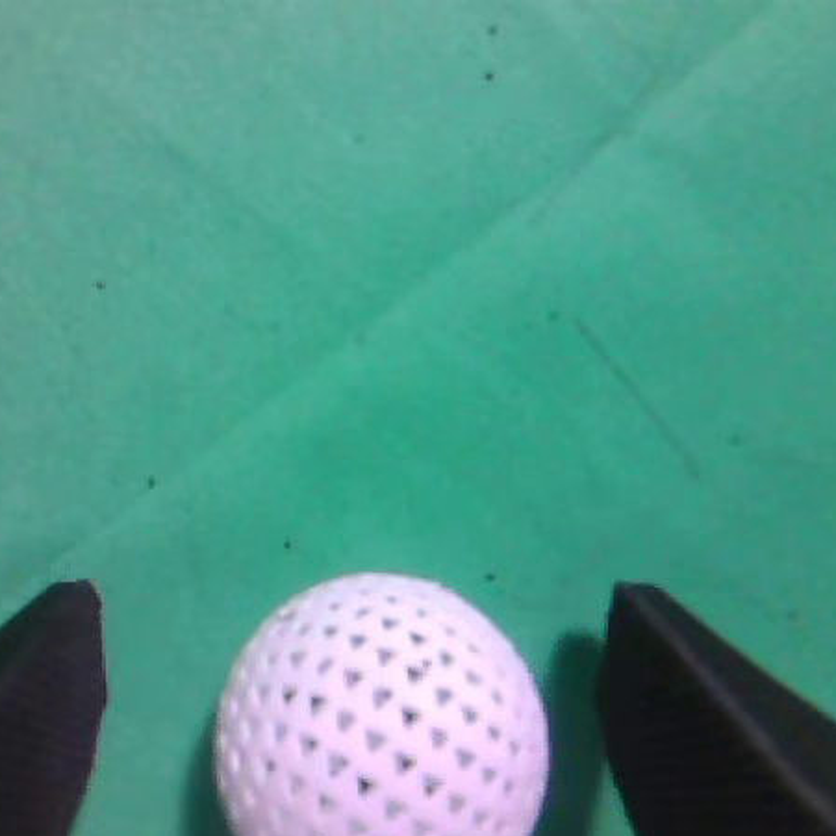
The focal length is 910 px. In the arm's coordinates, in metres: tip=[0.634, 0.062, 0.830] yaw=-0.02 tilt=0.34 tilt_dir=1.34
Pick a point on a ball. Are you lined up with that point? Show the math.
Ball: at (379, 727)
Going straight down, the gripper lands at: (360, 653)
Offset right in the picture: about 0.000 m
Offset up in the picture: about 0.000 m
Picture right, in the arm's axes = (cos(yaw), sin(yaw)) = (cos(-0.02), sin(-0.02)) = (1.000, -0.020)
Picture up, in the arm's axes = (-sin(yaw), cos(yaw)) = (0.020, 1.000)
Move = offset right * picture right + offset up * picture up = 0.000 * (1.000, -0.020) + 0.000 * (0.020, 1.000) = (0.000, 0.000) m
Target = tip + move = (0.634, 0.062) + (0.000, 0.000) = (0.634, 0.062) m
Length of the move = sqrt(0.000^2 + 0.000^2) = 0.000 m
Lined up (within 0.02 m)? 0.000 < 0.02, so yes
